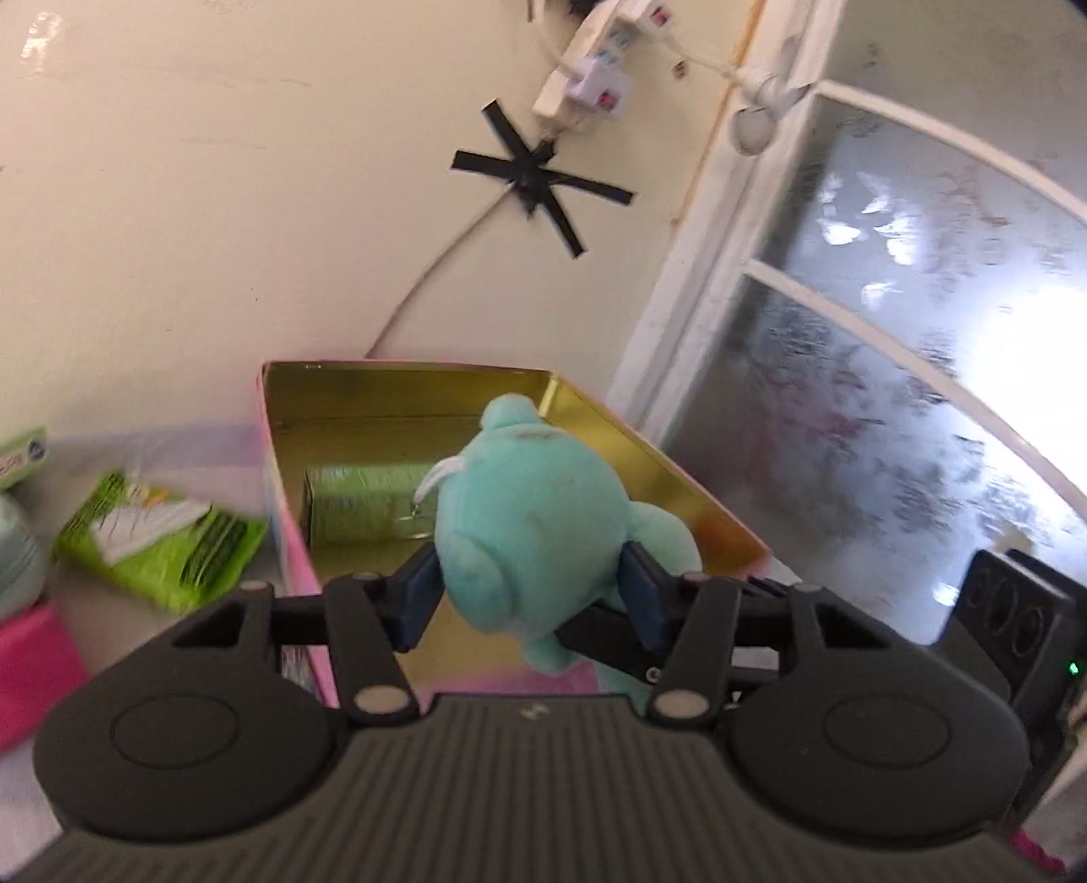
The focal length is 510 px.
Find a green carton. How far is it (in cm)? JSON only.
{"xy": [361, 503], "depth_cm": 31.3}
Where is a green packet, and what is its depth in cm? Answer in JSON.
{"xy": [164, 544], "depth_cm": 22.8}
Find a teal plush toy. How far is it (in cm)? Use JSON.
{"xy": [530, 517], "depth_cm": 12.6}
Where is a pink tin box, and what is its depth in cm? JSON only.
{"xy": [293, 537], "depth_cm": 21.8}
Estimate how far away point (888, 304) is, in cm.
46.7
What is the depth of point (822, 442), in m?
0.552
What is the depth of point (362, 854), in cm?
3.5
